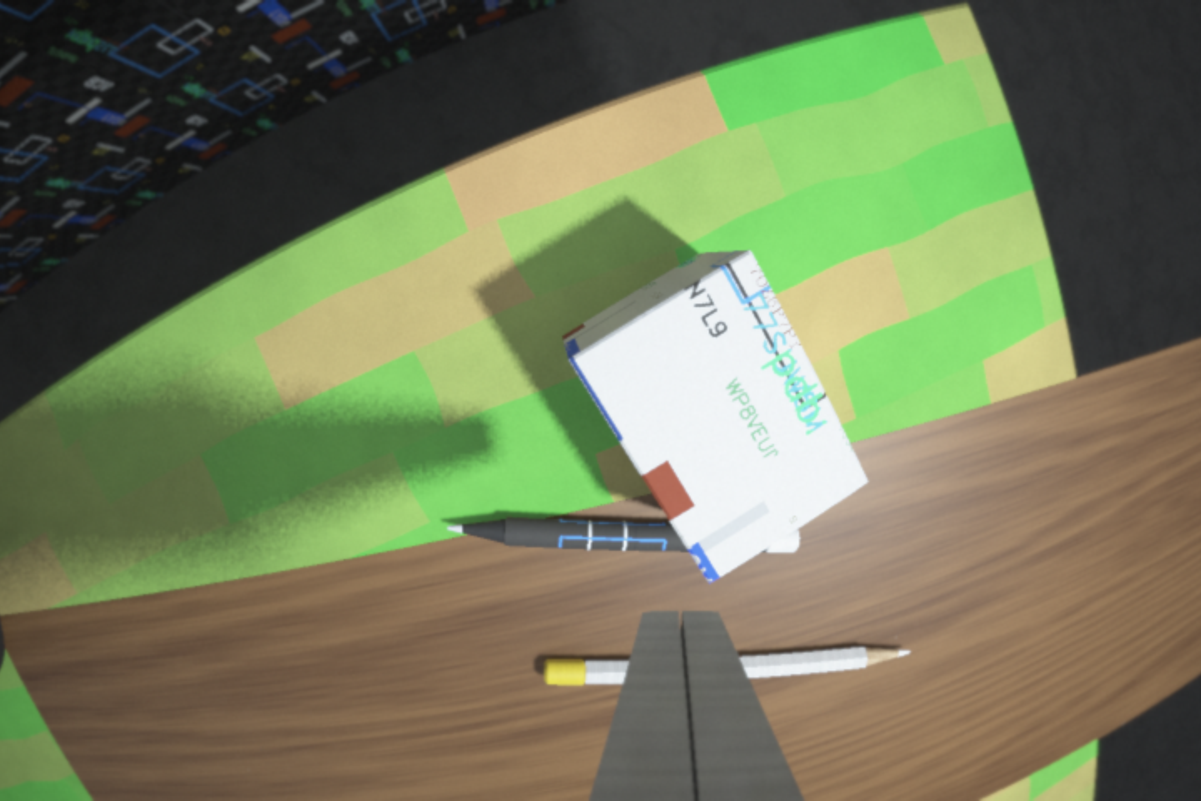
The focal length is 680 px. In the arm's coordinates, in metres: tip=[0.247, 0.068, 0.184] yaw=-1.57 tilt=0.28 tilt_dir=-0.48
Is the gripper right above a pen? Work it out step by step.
Pen: pixel (592, 534)
Going straight down, the gripper lands at: (624, 485)
Gap right in the image: about -0.012 m
Gap up in the image: about -0.014 m
Image right, in the arm's axes = (cos(yaw), sin(yaw)) = (cos(-1.57), sin(-1.57)) = (0.001, -1.000)
Image up, in the arm's axes = (-sin(yaw), cos(yaw)) = (1.000, 0.001)
Move = gap right * image right + gap up * image up = -0.012 * (0.001, -1.000) + (-0.014) * (1.000, 0.001) = (-0.014, 0.012) m
Target = tip + move = (0.247, 0.068) + (-0.014, 0.012) = (0.233, 0.080) m
Length of the move = sqrt((-0.014)^2 + 0.012^2) = 0.018 m
Lined up (within 0.02 m)? 0.018 < 0.02, so yes
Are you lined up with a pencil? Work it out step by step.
Pencil: pixel (753, 664)
Going straight down, the gripper lands at: (624, 485)
Gap right in the image: about 0.047 m
Gap up in the image: about -0.071 m
Image right, in the arm's axes = (cos(yaw), sin(yaw)) = (cos(-1.57), sin(-1.57)) = (0.001, -1.000)
Image up, in the arm's axes = (-sin(yaw), cos(yaw)) = (1.000, 0.001)
Move = gap right * image right + gap up * image up = 0.047 * (0.001, -1.000) + (-0.071) * (1.000, 0.001) = (-0.071, -0.047) m
Target = tip + move = (0.247, 0.068) + (-0.071, -0.047) = (0.176, 0.021) m
Length of the move = sqrt((-0.071)^2 + (-0.047)^2) = 0.085 m
Lined up (within 0.02 m)? 0.085 >= 0.02, so no
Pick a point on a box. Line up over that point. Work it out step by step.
Box: pixel (716, 408)
Going straight down, the gripper lands at: (624, 485)
Gap right in the image: about 0.016 m
Gap up in the image: about 0.038 m
Image right, in the arm's axes = (cos(yaw), sin(yaw)) = (cos(-1.57), sin(-1.57)) = (0.001, -1.000)
Image up, in the arm's axes = (-sin(yaw), cos(yaw)) = (1.000, 0.001)
Move = gap right * image right + gap up * image up = 0.016 * (0.001, -1.000) + 0.038 * (1.000, 0.001) = (0.038, -0.016) m
Target = tip + move = (0.247, 0.068) + (0.038, -0.016) = (0.285, 0.052) m
Length of the move = sqrt(0.038^2 + (-0.016)^2) = 0.041 m
Lined up before moving (within 0.02 m)? 0.041 >= 0.02, so no
